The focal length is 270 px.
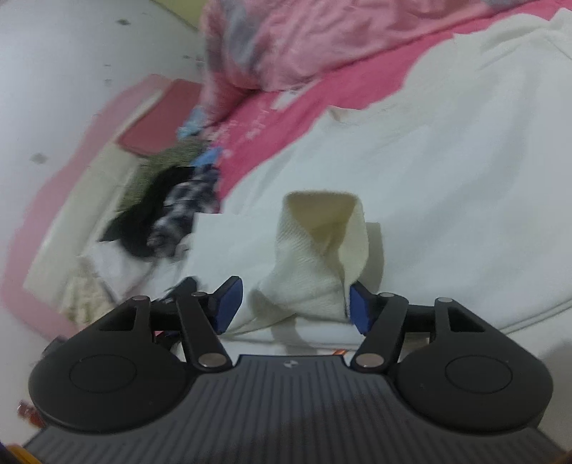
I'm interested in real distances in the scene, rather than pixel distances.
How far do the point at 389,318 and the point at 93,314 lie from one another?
3.109 ft

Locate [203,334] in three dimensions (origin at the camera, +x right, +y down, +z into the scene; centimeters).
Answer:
(-2.4, 3.2, 6.7)

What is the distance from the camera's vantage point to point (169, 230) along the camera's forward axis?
0.426 m

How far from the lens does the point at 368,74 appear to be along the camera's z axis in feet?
1.015

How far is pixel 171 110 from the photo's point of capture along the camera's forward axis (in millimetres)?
1214

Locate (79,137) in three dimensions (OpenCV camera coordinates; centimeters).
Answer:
(-107.1, -42.6, 98.9)

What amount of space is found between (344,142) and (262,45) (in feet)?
1.666

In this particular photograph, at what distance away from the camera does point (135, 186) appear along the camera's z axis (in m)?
0.944

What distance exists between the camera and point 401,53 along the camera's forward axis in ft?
0.900

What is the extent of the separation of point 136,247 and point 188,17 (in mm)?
2091

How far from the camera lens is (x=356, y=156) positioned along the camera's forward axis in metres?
0.221

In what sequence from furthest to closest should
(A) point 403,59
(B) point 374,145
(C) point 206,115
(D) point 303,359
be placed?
(C) point 206,115 > (A) point 403,59 > (B) point 374,145 > (D) point 303,359

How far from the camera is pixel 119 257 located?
16.93 inches

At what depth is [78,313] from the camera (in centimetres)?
69.1

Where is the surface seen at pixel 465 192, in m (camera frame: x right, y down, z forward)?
(0.091, -0.015, 0.118)

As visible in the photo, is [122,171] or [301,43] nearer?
[301,43]

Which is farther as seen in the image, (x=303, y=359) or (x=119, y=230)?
(x=119, y=230)

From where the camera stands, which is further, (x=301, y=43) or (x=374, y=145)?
(x=301, y=43)

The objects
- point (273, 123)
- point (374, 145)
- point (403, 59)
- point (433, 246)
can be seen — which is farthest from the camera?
point (273, 123)

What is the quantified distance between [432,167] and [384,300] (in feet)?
0.330

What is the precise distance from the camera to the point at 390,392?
0.046m

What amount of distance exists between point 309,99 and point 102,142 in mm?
1132

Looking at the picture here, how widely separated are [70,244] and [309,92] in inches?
41.15
